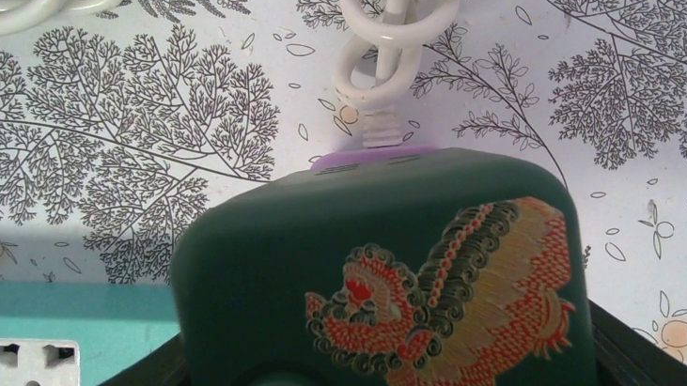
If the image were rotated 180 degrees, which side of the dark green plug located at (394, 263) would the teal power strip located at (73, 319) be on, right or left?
right
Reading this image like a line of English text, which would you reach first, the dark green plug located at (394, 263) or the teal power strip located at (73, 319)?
the teal power strip
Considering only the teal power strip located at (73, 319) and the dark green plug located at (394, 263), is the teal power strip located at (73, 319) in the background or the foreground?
the background
